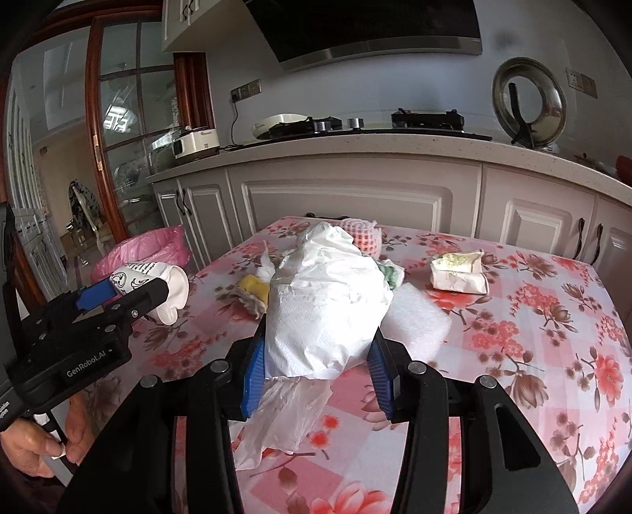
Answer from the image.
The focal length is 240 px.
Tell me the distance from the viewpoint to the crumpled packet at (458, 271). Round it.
Looks like 12 inches.

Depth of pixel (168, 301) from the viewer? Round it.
That's 6 inches.

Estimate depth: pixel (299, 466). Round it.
Its depth is about 6 inches.

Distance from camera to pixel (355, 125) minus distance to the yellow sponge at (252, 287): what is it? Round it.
It's 10 inches farther away.

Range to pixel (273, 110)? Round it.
About 45 inches from the camera.

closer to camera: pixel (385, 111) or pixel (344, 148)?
Going with pixel (344, 148).

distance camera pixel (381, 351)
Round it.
Roughly 4 inches.

